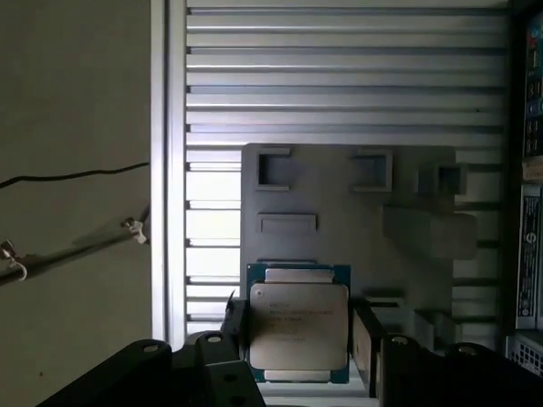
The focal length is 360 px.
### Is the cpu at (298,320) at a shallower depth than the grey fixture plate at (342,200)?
Yes.

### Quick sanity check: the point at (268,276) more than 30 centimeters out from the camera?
No.

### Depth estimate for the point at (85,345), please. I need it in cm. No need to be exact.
Around 122 centimeters.

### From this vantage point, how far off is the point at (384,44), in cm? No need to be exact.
I'd estimate 36 centimeters.

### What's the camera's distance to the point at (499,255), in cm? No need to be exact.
That's 37 centimeters.

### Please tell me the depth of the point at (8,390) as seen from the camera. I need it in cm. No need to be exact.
Looks like 124 centimeters.

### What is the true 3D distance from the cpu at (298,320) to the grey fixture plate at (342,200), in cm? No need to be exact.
I'd say 22 centimeters.

